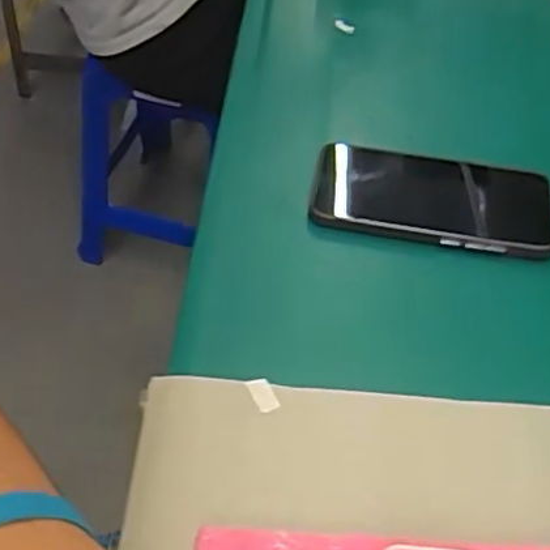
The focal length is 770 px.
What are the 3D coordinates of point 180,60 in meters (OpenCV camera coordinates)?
(-0.126, -0.286, 1.015)

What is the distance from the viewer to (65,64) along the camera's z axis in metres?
1.68

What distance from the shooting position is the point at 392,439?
420mm

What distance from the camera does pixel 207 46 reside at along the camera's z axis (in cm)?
99.1

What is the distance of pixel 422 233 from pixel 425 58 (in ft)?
0.77

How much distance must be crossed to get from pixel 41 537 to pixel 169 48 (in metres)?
0.81

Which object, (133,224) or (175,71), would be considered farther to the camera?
(133,224)

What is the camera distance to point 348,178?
0.54 m

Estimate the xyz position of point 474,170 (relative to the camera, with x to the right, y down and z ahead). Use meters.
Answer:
(0.143, -0.075, 0.554)

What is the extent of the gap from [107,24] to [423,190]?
24.86 inches

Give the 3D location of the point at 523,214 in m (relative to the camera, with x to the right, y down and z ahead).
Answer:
(0.166, -0.040, 0.516)

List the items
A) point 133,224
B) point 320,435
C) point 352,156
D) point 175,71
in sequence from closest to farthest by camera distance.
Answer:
point 320,435 → point 352,156 → point 175,71 → point 133,224

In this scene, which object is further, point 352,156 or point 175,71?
point 175,71

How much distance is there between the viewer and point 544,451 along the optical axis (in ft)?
1.38

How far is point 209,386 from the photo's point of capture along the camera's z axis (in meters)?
0.43

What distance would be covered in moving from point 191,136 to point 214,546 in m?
1.33

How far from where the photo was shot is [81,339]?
187.0cm

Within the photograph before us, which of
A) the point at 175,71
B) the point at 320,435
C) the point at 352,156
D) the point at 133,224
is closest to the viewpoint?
the point at 320,435

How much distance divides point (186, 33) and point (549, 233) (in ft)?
2.07

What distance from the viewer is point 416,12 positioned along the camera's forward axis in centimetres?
72.4

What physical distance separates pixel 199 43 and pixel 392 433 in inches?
27.81

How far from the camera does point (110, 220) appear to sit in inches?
52.66
